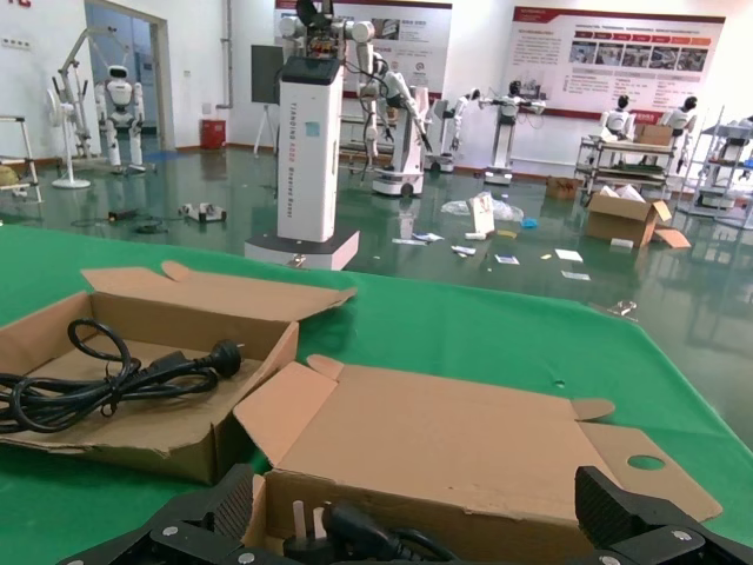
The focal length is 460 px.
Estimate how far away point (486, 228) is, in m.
4.223
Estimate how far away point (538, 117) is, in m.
6.363
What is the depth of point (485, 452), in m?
0.357
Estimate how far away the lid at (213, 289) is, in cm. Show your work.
Real size ≈ 31.1 cm
Opposite edges: (83, 270), (332, 307)
Size in pixels = √((332 - 83)² + (307 - 270)²) = 252 px
Distance = focal length × real size / size in pixels = 460 × 31.1 / 252 = 56.8 cm
